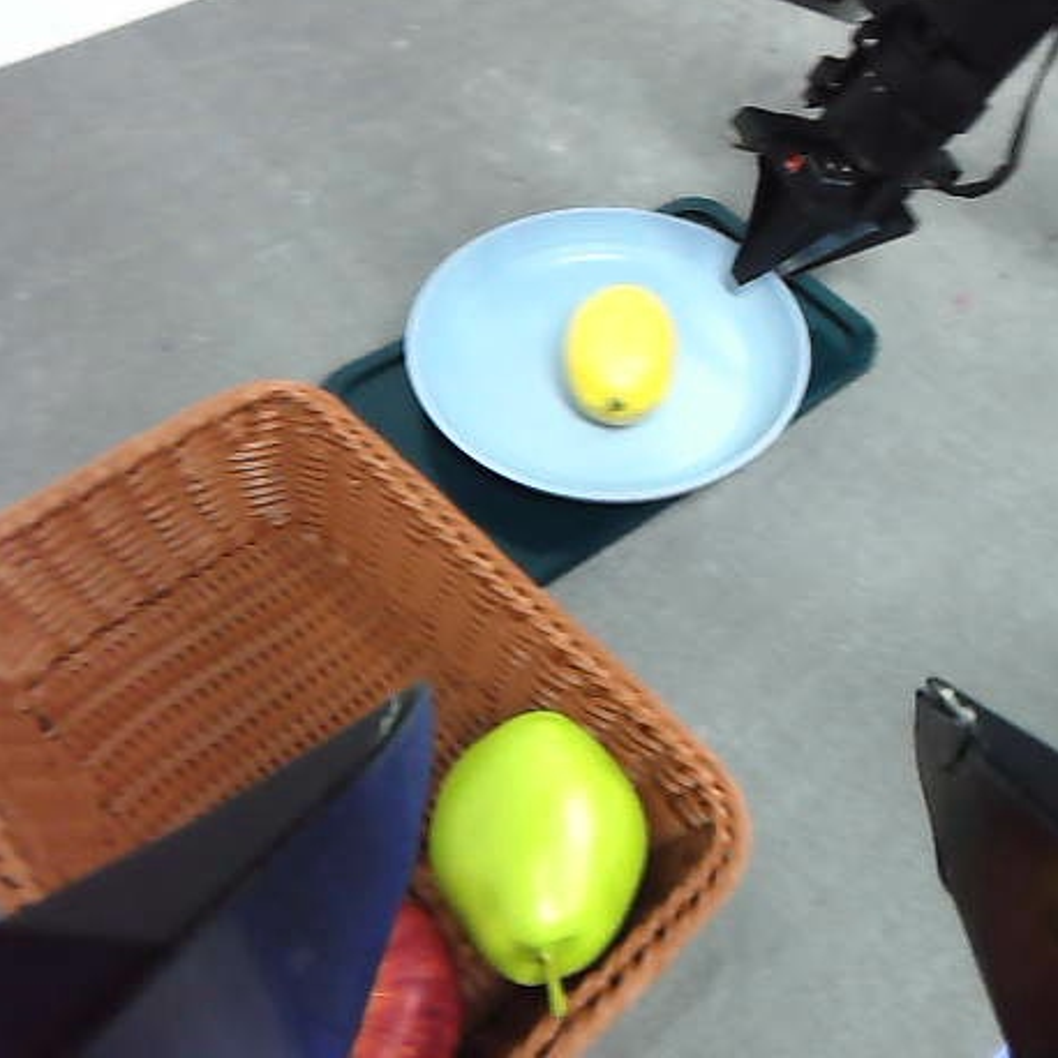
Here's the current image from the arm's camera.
<question>Does the plate at (488, 317) stretch wider than 8 cm? (yes/no)</question>
<answer>Yes</answer>
<question>Tell me the width of the green apple at (539, 816) in the real world. (Unit: centimeters) Just the number.</question>
<answer>7.5</answer>
<question>Compare the depth of the green apple at (539, 816) and the brown wicker basket at (165, 624); which is closer to the camera?</question>
<answer>green apple</answer>
<question>How much jaw opening does the lemon at (622, 329) require in centimeters? Just the number.</question>
<answer>5.3</answer>
<question>how far away is the plate at (488, 317) from the camera in this shot
(Unit: centimeters) Just the number.</question>
<answer>55.4</answer>
